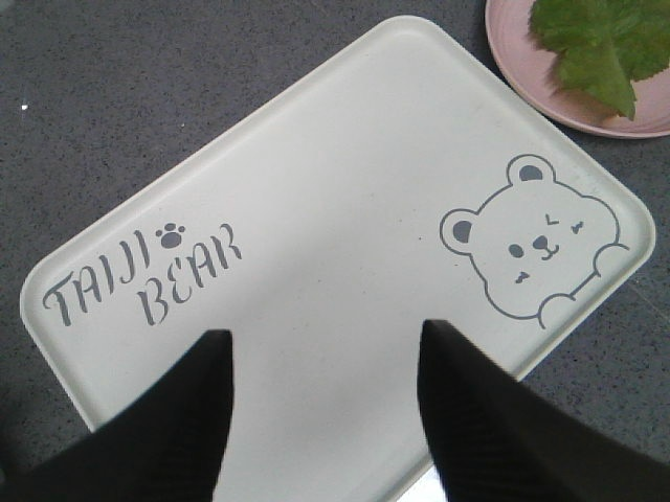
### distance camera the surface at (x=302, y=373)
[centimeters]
34.0 centimeters.

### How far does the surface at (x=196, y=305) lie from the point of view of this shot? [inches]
14.1 inches.

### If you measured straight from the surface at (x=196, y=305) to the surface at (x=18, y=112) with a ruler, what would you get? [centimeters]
22.9 centimeters.

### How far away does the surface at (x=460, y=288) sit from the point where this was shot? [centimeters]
35.7 centimeters.

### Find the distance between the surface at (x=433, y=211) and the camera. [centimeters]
37.7 centimeters.

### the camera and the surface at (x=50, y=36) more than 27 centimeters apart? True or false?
True.

